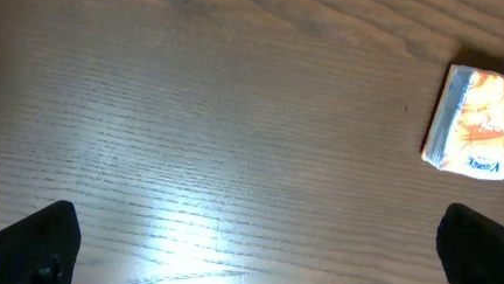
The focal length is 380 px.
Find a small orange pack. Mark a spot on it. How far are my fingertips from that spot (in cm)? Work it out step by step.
Where the fingertips would meet: pixel (252, 225), depth ≈ 9.5 cm
Small orange pack: pixel (478, 123), depth ≈ 25.6 cm
Forward = object depth − fingertip depth = 25.6 − 9.5 = 16.1 cm
Right of the fingertips ≈ 15.2 cm
Down from the fingertips ≈ -1.2 cm
Total distance = √(forward² + right² + down²) = √(16.1² + 15.2² + (-1.2)²) = 22.2 cm
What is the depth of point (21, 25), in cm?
22.8
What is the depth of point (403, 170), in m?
0.290
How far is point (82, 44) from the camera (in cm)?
23.6
